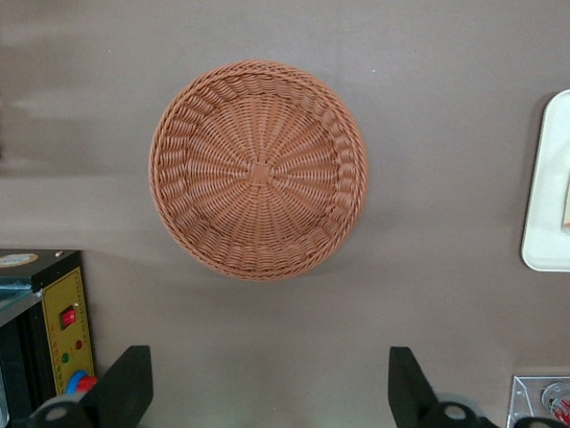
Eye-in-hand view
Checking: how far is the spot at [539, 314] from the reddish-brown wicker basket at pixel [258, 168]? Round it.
0.50 metres
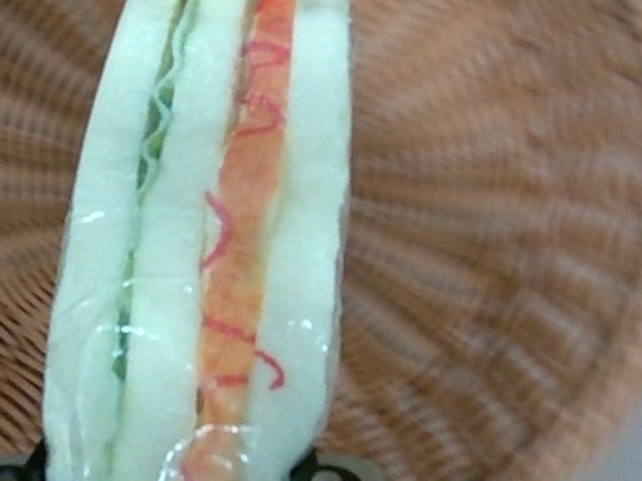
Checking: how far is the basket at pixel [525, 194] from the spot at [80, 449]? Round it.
0.18 metres
